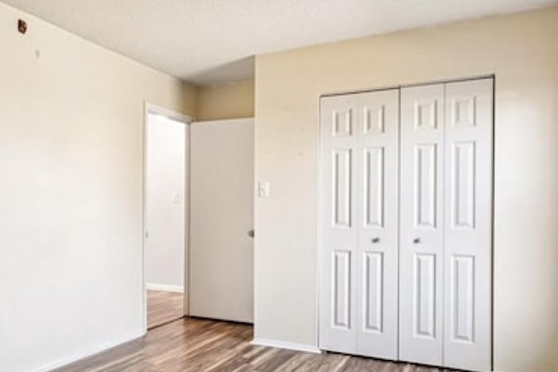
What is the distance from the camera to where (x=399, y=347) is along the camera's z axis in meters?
3.60

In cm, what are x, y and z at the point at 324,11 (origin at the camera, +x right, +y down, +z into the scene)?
(28, -114, 328)

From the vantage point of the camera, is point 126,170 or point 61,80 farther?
point 126,170

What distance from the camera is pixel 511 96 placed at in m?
3.39

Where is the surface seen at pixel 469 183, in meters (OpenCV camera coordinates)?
(1.31, -0.01, 3.48)

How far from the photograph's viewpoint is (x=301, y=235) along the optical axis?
12.9 ft

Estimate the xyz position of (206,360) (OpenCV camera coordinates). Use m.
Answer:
(-0.55, 1.32, 3.50)

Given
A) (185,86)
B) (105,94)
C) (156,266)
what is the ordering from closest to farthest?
(105,94)
(185,86)
(156,266)

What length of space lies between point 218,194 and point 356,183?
163cm

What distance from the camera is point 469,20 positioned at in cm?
352

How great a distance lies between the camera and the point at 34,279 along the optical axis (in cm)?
310

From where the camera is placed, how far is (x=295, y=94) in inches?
158

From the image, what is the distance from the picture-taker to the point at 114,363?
3.34 meters

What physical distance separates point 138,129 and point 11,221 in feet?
5.04

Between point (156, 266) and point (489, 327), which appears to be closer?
point (489, 327)

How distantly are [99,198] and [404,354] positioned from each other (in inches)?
104

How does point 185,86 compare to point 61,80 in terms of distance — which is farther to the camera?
point 185,86

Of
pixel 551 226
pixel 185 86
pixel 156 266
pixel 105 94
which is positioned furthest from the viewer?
pixel 156 266

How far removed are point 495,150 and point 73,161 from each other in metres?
2.99

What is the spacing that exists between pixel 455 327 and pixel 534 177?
1.14 m

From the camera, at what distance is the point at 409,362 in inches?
140

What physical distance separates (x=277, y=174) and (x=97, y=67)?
1.69 m

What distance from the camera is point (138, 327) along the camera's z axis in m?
4.10
